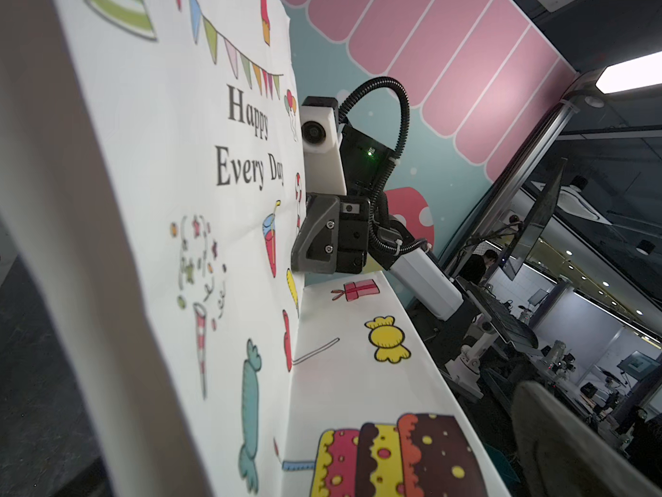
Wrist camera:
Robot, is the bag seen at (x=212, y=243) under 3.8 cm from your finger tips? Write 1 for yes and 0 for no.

0

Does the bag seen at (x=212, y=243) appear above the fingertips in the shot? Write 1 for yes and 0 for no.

1

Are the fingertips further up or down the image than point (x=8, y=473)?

up

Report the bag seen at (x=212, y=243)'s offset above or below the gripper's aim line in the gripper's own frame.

up 4.5 cm

